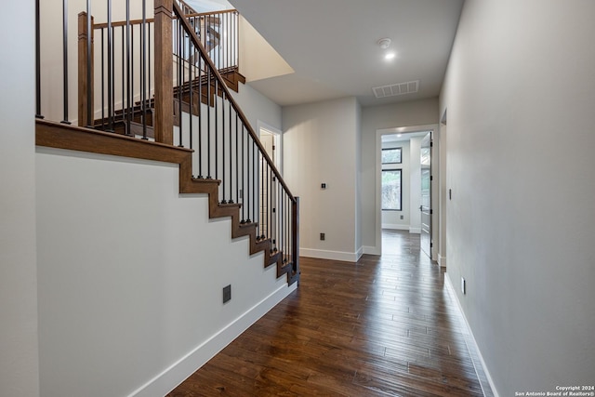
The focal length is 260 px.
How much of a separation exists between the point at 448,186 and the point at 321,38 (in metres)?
2.31

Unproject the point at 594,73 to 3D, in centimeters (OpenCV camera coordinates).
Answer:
(80, -33, 71)

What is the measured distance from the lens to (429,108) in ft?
14.8

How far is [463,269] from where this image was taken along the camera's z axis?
7.76ft

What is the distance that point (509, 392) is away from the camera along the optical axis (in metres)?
1.26

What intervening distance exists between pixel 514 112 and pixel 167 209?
1876 millimetres

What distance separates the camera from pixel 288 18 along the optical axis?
2.46 metres

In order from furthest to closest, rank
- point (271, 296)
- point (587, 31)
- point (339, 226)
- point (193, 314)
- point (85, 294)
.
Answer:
point (339, 226), point (271, 296), point (193, 314), point (85, 294), point (587, 31)

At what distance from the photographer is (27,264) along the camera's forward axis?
79 cm

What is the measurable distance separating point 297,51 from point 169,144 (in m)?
2.12

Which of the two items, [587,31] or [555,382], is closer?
[587,31]

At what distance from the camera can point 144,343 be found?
4.71ft

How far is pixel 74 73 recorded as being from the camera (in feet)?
10.1

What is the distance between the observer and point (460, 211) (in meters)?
2.51

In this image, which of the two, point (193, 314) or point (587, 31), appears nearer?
point (587, 31)

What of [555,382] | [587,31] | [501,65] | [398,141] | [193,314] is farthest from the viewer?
[398,141]

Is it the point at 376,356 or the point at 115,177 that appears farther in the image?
the point at 376,356

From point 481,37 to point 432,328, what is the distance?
89.6 inches

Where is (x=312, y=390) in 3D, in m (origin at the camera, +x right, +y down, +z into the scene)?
(0.09, 1.15, 1.59)

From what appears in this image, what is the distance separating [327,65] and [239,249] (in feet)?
8.42

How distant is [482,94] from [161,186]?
212cm

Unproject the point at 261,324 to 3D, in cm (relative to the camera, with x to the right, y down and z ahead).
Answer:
(-32, 114, 237)

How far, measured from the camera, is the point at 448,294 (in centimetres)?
300
